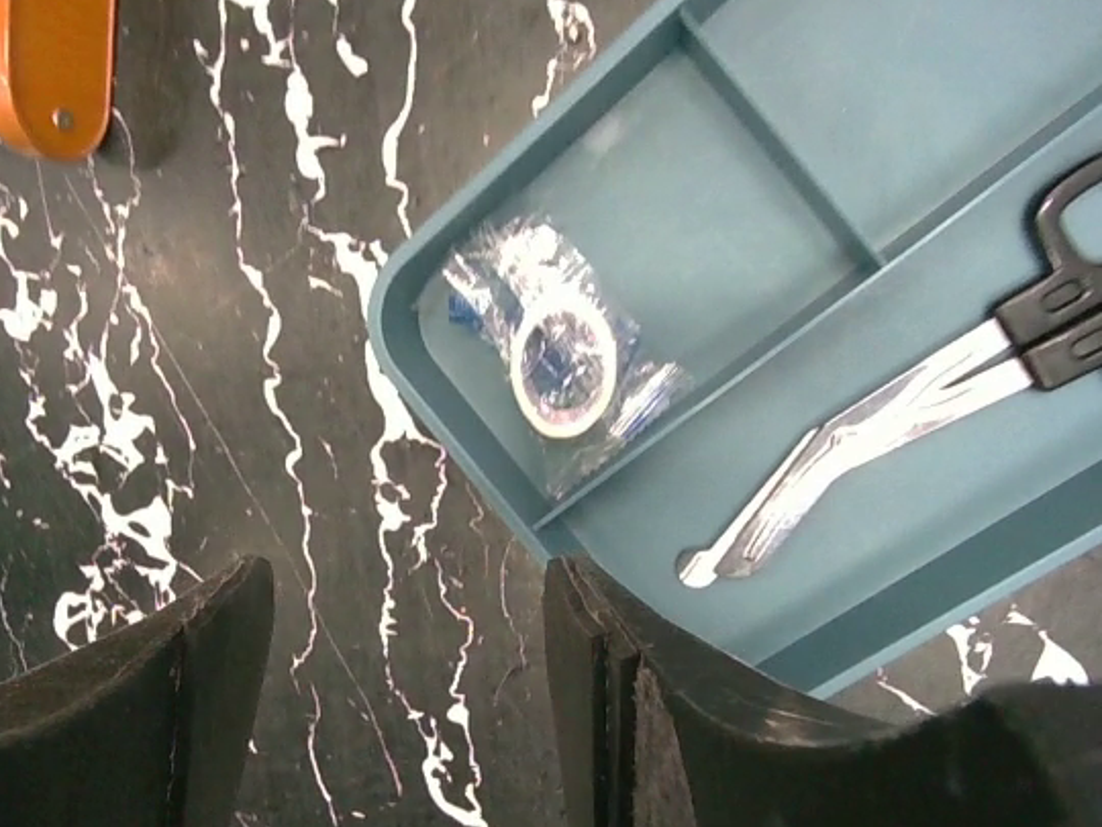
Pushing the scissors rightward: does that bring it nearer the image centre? no
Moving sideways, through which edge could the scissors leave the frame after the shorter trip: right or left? right
